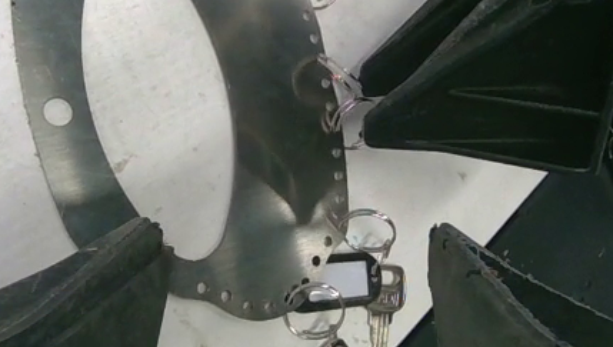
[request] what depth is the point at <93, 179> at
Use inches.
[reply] 7.8 inches.
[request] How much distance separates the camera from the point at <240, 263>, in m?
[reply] 0.227 metres.
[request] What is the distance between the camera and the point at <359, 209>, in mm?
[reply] 264 millimetres.
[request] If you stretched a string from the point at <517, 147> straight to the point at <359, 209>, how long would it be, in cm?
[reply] 7.5 centimetres.
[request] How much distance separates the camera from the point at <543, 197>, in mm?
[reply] 348 millimetres.
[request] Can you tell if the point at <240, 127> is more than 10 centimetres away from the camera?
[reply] Yes.
